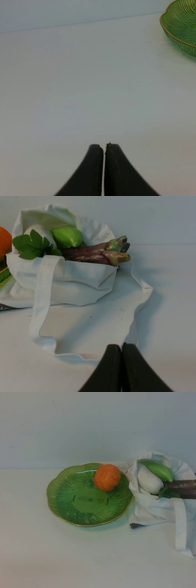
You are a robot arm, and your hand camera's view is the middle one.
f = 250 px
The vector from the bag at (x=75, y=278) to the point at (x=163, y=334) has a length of 0.161 metres.
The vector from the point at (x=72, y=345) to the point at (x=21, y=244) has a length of 0.168 metres.
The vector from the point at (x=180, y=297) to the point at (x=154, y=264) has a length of 0.120 metres.
